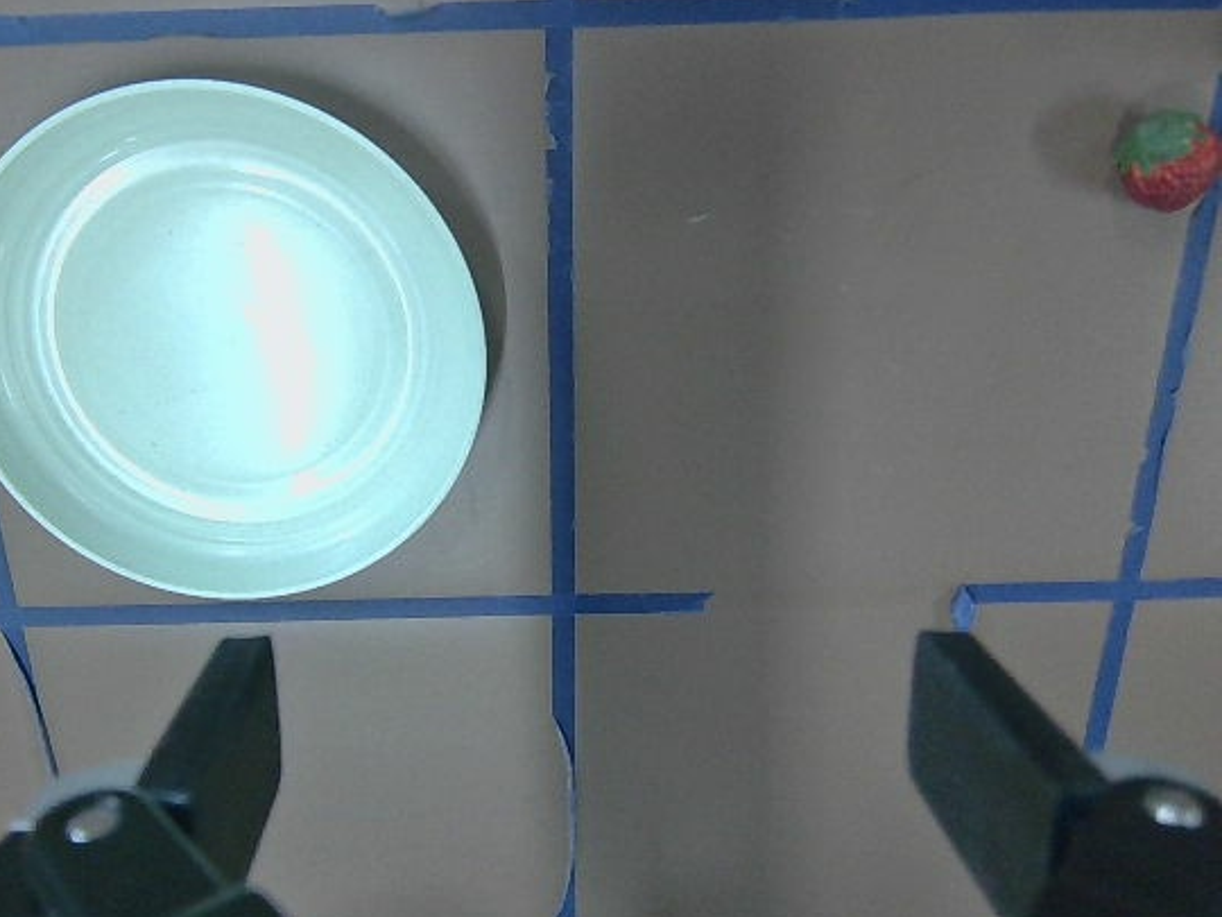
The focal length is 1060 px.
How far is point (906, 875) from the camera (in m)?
0.50
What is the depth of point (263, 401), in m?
0.41
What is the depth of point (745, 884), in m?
0.50
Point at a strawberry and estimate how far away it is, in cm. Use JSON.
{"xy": [1168, 155], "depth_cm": 35.5}
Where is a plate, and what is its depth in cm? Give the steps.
Position in the image: (213, 320)
Opposite edges: (17, 143), (409, 535)
Span in the image = √((409 − 17)² + (535 − 143)²) = 554 px
True span ≈ 19.7 cm
Distance = focal length × true span ÷ span in the image = 1060 × 19.7 ÷ 554 = 37.7 cm
